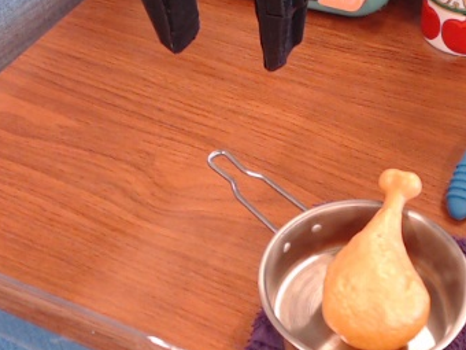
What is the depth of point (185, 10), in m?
0.416
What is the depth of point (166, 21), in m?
0.405
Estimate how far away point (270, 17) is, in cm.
37.5
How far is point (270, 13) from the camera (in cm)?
37.3
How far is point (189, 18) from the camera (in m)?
0.422
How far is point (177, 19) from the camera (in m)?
0.411
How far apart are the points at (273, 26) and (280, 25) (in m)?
0.004
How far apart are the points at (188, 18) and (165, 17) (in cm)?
2.0
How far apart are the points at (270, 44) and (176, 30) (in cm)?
5.5
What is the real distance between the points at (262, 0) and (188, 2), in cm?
6.1
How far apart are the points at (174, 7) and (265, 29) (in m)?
0.053
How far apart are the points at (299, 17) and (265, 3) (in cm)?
3.2
